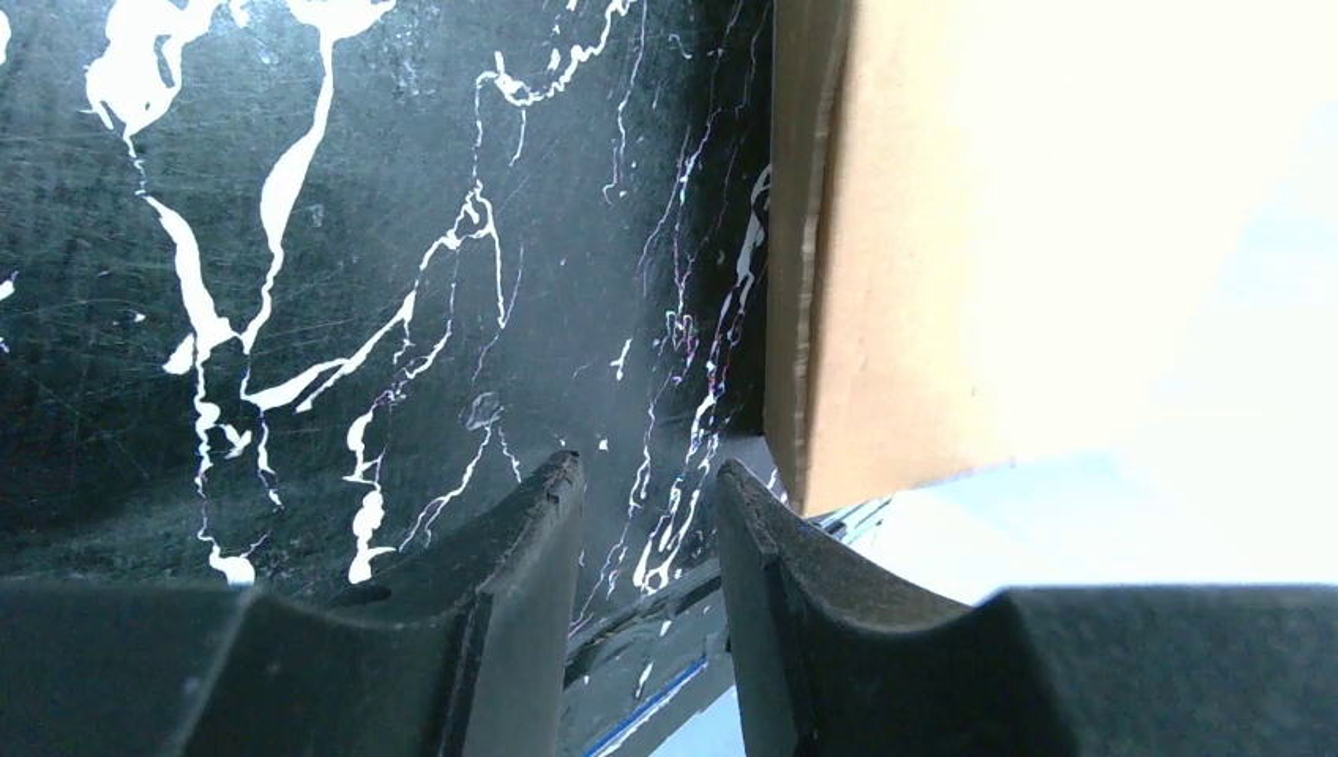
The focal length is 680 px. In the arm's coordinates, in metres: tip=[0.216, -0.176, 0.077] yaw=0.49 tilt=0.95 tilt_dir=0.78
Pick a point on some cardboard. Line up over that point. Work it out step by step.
Cardboard: pixel (1034, 149)
Going straight down, the gripper lands at: (453, 365)
Gap right in the picture ≈ 0.188 m
Gap up in the picture ≈ 0.028 m
Picture right, in the arm's axes = (cos(yaw), sin(yaw)) = (cos(0.49), sin(0.49)) = (0.882, 0.471)
Picture up, in the arm's axes = (-sin(yaw), cos(yaw)) = (-0.471, 0.882)
Move = gap right × picture right + gap up × picture up = 0.188 × (0.882, 0.471) + 0.028 × (-0.471, 0.882) = (0.153, 0.113) m
Target = tip + move = (0.216, -0.176) + (0.153, 0.113) = (0.369, -0.063) m
Distance to move = √(0.153² + 0.113²) = 0.190 m
Already lined up (within 0.02 m)? 0.190 ≥ 0.02, so no
